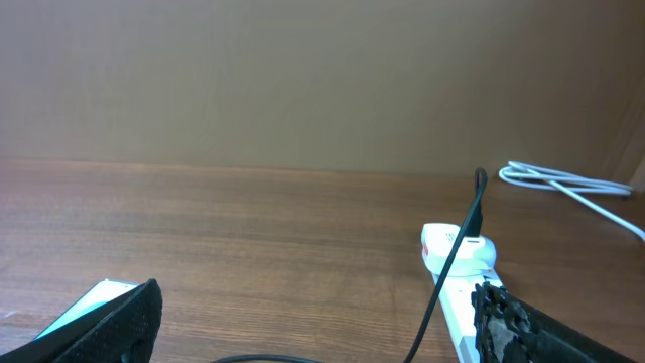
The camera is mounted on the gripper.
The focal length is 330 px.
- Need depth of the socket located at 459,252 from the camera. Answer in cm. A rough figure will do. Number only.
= 33
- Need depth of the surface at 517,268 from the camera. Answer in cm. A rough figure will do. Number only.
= 39
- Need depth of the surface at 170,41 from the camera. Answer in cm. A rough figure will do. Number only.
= 57
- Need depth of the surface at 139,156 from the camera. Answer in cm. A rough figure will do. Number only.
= 66
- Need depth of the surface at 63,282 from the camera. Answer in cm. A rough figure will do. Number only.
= 36
